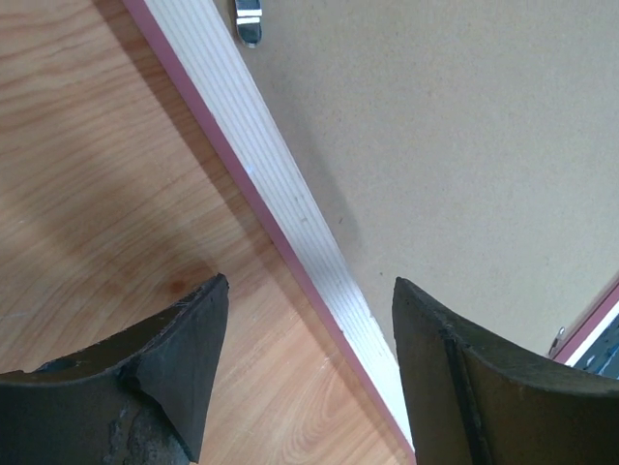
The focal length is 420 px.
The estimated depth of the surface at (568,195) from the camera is 25 cm.
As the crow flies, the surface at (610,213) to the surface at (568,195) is 6 cm.
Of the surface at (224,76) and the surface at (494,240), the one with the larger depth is the surface at (494,240).
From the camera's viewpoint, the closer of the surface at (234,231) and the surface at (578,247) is the surface at (234,231).
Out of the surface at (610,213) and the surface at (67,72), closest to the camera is the surface at (67,72).
